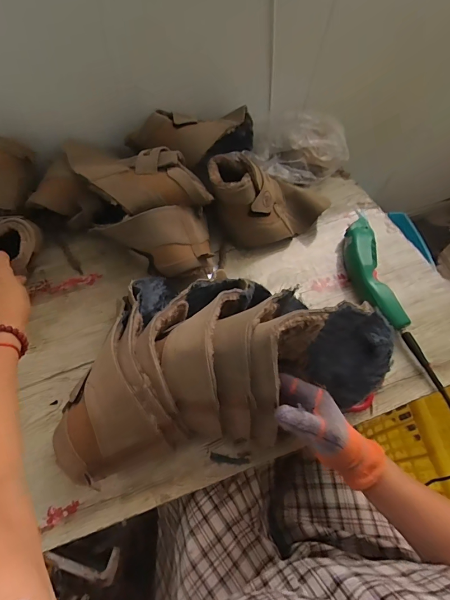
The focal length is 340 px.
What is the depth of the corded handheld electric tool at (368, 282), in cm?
57.1
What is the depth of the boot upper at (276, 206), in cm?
61.1
